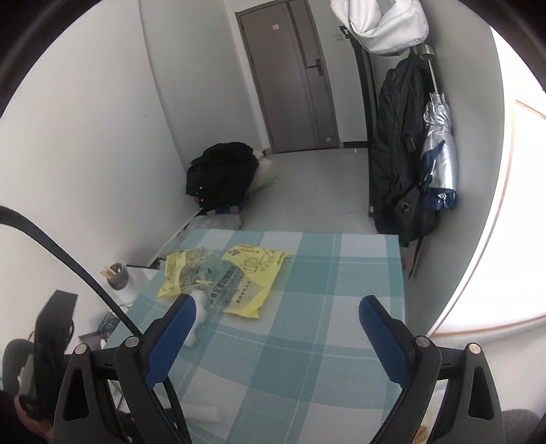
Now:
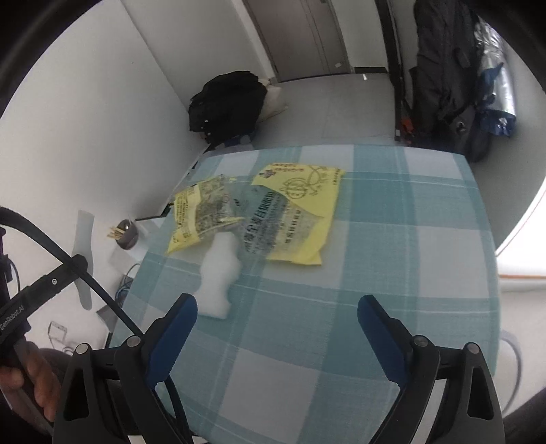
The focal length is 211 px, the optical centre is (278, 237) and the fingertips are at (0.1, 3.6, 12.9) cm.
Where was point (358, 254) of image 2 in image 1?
[285, 313]
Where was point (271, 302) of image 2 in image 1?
[222, 339]
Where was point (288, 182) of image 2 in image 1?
[247, 260]
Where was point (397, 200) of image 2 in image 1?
[323, 277]
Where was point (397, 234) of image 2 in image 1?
[317, 301]
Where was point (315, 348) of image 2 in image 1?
[246, 371]
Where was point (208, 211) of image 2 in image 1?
[189, 273]
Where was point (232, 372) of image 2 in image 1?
[191, 382]
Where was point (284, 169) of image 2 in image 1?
[246, 250]
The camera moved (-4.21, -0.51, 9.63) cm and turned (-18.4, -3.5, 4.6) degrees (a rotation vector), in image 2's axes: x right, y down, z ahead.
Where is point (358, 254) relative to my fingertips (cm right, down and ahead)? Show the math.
Match in image 1: (285, 313)
Lens distortion: small
With the camera's turn undone = (285, 313) rotated by (18.4, 3.5, -4.6) degrees = (300, 241)
Shift in x = 300 - 358 = -58 px
Pixels from centre = 300 - 278 = 22 px
Depth = (focal length * move right - pixels from centre * move ahead) / shift = (211 * (-4.21) - 22 * 9.63) / (-58) = (-888.31 - 211.86) / (-58) = -1100.17 / (-58) = 19.0 cm
Right of the camera ≈ 7.6 cm
Down from the camera ≈ 1.6 cm
From the fingertips = (right, down, depth) - fingertips = (7.6, 1.6, 19.0) - (0.1, 3.6, 12.9) = (7.5, -2.0, 6.1) cm
Between the fingers? no
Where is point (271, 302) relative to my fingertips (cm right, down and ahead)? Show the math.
Match in image 1: (222, 339)
Lens distortion: too large to triangulate
Depth by eye ≈ 18.4 cm
Right of the camera ≈ -0.7 cm
Down from the camera ≈ 5.8 cm
From the fingertips = (right, down, depth) - fingertips = (-0.7, 5.8, 18.4) - (0.1, 3.6, 12.9) = (-0.8, 2.2, 5.5) cm
Between the fingers? no
